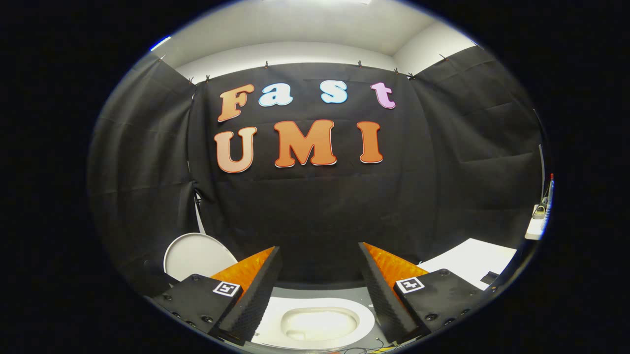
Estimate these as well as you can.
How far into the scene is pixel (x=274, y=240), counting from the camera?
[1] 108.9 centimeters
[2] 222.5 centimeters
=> 1
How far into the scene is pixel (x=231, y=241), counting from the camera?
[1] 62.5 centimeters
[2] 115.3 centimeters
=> 2
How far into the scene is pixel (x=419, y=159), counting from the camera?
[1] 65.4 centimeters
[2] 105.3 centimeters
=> 2
